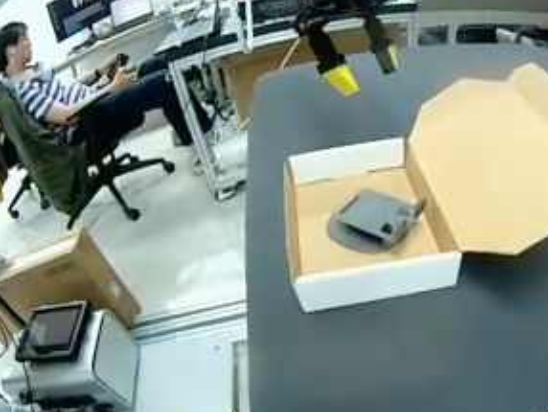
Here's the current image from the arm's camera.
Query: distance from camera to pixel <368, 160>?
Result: 477mm
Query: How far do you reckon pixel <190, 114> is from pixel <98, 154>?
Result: 605mm
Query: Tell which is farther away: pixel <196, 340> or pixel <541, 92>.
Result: pixel <196, 340>
